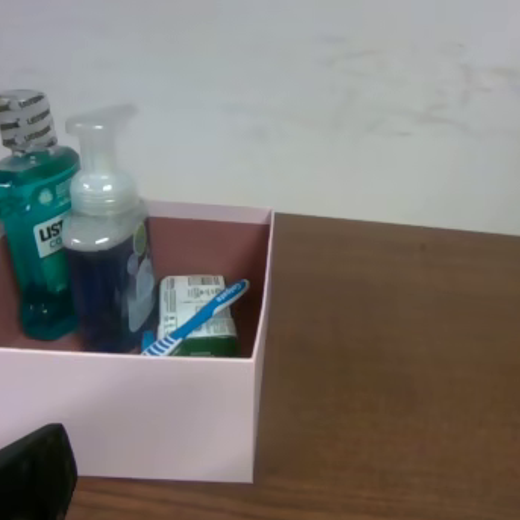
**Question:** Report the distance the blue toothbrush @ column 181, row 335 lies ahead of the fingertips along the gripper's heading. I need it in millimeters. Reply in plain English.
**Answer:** Projected onto the approach axis, the distance from the fingertips to the blue toothbrush @ column 181, row 335 comes to 226 mm.

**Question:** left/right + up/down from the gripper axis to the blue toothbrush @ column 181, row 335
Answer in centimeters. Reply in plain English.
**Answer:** In the tool frame, pointing the fingers straight at the blue toothbrush @ column 181, row 335 calls for a shift of 9.2 cm left and 11.5 cm down.

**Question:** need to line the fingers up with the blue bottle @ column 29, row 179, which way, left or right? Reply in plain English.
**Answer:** Horizontally, the blue bottle @ column 29, row 179 is offset from the gripper to the left.

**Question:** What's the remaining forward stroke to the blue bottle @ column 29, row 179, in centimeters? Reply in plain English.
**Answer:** The gripper's remaining advance to be level with the blue bottle @ column 29, row 179 is 23.9 cm.

